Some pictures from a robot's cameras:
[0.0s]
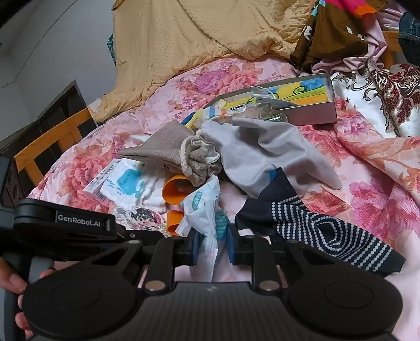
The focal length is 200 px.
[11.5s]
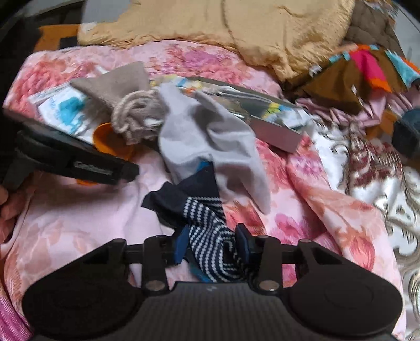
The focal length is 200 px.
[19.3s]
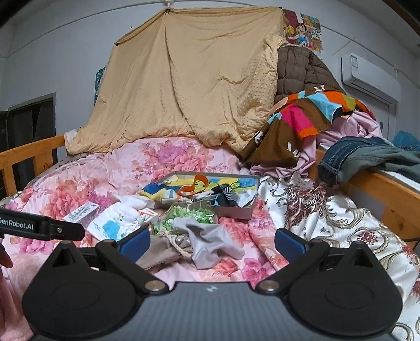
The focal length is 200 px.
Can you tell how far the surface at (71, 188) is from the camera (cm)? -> 49.6cm
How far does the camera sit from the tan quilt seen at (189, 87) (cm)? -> 108.3cm
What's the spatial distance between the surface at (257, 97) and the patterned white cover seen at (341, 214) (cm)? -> 72.3cm
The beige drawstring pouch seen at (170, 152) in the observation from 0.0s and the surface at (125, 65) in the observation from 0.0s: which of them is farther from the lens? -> the surface at (125, 65) in the observation from 0.0s
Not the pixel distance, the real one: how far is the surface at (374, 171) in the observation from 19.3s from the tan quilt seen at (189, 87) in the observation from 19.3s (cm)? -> 106.3cm
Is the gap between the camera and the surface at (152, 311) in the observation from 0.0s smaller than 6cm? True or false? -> true
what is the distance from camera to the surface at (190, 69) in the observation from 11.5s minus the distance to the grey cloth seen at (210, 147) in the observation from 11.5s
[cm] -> 39.5cm
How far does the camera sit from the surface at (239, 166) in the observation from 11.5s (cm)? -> 16.2cm
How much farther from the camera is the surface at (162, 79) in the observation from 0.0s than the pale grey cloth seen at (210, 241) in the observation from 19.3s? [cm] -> 41.2cm
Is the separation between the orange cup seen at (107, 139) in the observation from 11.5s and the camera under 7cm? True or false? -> false
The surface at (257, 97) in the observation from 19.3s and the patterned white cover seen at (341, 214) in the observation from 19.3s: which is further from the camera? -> the surface at (257, 97) in the observation from 19.3s
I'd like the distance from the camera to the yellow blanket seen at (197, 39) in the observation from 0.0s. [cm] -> 73.8cm
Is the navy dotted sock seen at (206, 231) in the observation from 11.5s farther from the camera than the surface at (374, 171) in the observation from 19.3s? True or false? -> false
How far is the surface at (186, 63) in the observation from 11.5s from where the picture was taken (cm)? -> 59.0cm
